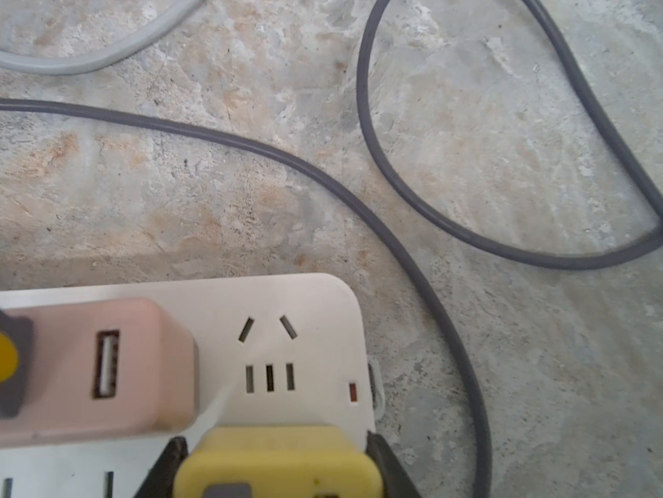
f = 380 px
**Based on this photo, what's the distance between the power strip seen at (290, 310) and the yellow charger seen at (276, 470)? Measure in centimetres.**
6.2 centimeters

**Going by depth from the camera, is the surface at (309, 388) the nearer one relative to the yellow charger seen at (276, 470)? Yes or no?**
no

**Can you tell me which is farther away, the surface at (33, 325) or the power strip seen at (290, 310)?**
the power strip seen at (290, 310)

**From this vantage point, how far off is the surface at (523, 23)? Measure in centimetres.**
20.7 centimeters

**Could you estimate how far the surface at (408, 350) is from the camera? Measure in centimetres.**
15.5 centimeters

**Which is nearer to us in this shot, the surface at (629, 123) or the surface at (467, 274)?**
the surface at (467, 274)

